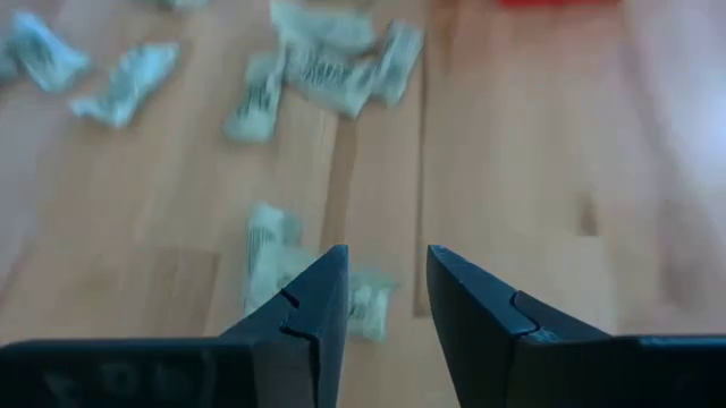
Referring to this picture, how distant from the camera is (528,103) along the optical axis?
0.20 meters

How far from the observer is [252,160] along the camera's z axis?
185mm

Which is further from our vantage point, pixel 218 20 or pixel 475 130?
pixel 218 20

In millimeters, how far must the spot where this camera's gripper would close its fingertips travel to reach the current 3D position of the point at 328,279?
34

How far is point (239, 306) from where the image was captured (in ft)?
0.52

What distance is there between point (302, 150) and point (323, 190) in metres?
0.03

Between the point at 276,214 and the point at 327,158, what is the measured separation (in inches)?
1.58

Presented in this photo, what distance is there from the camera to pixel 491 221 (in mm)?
175

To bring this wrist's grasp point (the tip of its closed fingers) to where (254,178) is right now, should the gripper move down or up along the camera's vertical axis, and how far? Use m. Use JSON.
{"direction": "up", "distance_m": 0.030}

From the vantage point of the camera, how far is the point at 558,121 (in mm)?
197

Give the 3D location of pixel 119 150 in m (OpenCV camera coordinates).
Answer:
(-0.121, -0.026, 0.185)

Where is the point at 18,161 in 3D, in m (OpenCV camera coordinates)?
(-0.169, -0.020, 0.182)

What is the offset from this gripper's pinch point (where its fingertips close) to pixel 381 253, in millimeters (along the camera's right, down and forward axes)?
(-1, 4, 59)

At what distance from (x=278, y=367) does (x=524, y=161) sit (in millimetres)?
180

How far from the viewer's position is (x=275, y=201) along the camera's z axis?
6.95 inches

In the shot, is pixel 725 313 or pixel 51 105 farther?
pixel 51 105

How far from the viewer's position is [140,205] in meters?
0.17

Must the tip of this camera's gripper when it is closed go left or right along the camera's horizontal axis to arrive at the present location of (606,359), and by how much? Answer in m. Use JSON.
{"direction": "right", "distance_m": 0.018}

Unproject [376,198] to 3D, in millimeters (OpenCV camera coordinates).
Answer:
(8, -2, 178)

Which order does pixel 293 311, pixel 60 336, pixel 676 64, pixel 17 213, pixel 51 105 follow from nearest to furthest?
pixel 293 311 < pixel 60 336 < pixel 17 213 < pixel 51 105 < pixel 676 64

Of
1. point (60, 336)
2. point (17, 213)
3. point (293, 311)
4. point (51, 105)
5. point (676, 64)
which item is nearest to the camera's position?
point (293, 311)

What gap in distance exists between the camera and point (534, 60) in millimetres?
214

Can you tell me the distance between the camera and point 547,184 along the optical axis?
0.601ft

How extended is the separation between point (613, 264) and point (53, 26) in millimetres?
328

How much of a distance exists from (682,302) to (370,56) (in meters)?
0.19

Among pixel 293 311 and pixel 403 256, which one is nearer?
pixel 293 311

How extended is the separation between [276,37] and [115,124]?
99mm
